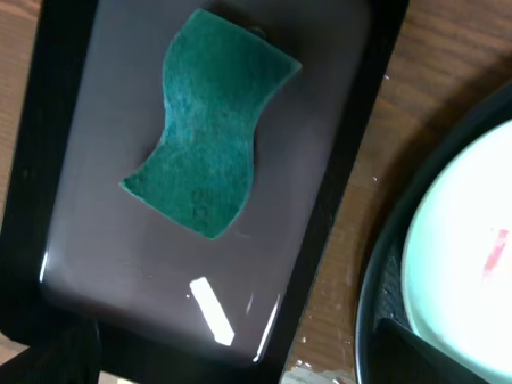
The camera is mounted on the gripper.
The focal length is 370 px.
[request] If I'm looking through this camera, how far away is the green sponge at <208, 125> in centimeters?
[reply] 20.9 centimeters
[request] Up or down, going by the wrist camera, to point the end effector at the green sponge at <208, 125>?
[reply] Up
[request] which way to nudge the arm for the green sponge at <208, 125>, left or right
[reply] Left
